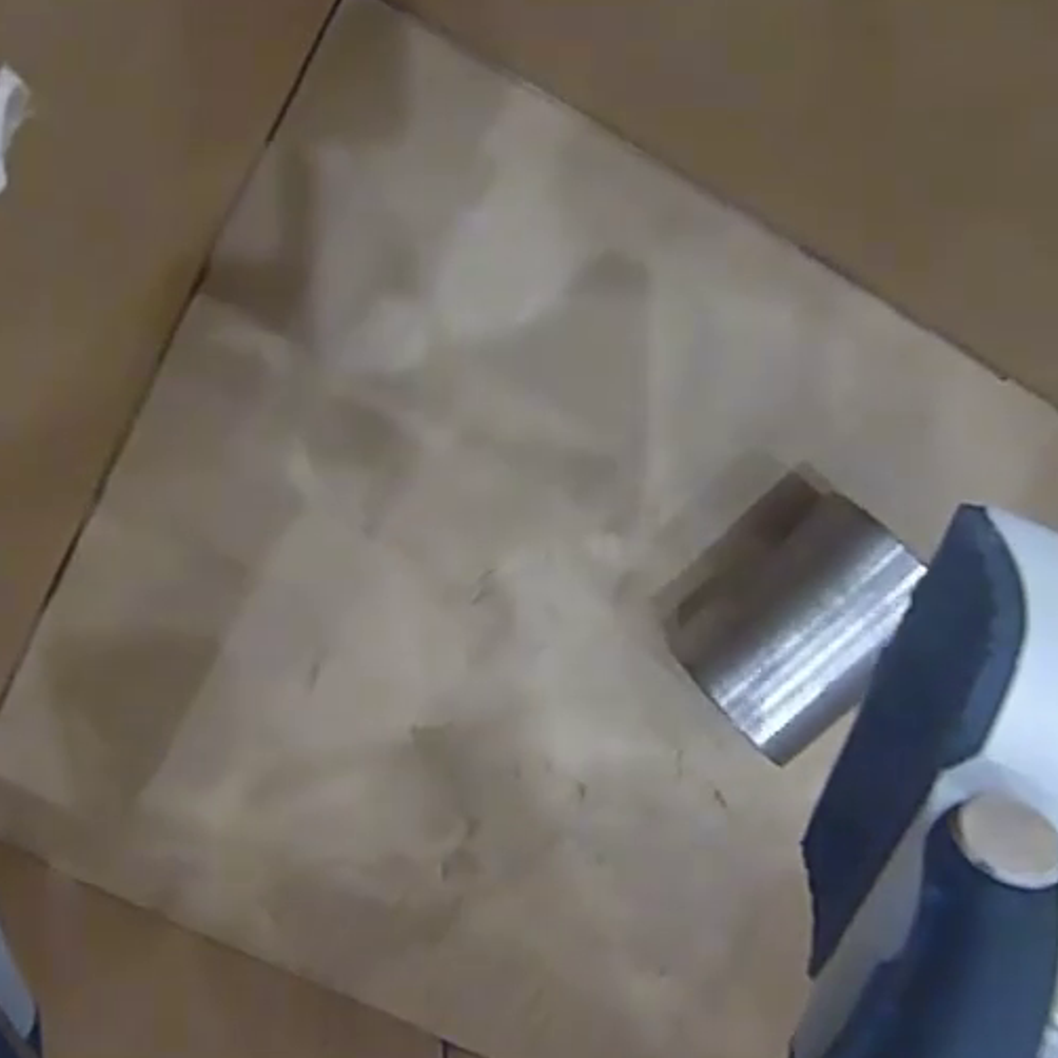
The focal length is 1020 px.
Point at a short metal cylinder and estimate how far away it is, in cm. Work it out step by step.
Position in the image: (787, 650)
Endpoints: (708, 699), (882, 524)
Size in the image = √((882 - 708)² + (699 - 524)²) = 247 px
True size ≈ 5.3 cm
Distance from the camera = focal length · true size / size in the image = 1020 · 5.3 / 247 = 21.9 cm
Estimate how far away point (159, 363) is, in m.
0.236
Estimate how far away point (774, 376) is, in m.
0.243
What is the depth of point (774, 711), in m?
0.219
